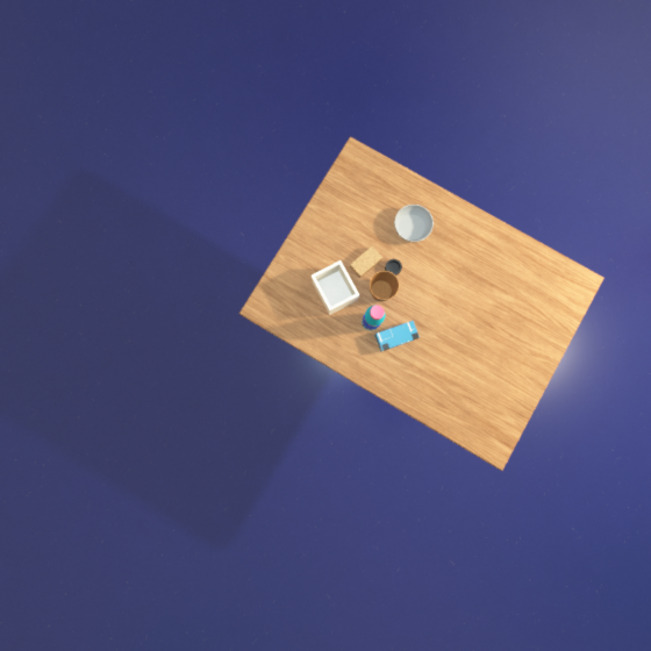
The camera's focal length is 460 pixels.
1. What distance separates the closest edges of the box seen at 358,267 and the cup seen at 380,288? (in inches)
1 in.
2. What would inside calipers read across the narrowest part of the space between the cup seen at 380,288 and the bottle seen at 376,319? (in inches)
1 in.
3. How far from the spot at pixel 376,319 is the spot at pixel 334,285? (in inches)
8 in.
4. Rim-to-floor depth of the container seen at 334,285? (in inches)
3 in.
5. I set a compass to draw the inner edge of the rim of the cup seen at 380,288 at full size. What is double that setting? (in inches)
3 in.
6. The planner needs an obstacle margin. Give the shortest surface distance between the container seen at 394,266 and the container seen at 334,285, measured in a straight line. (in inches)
4 in.
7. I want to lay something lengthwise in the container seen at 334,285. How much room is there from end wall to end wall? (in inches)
3 in.
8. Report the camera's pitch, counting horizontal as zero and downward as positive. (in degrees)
82°.
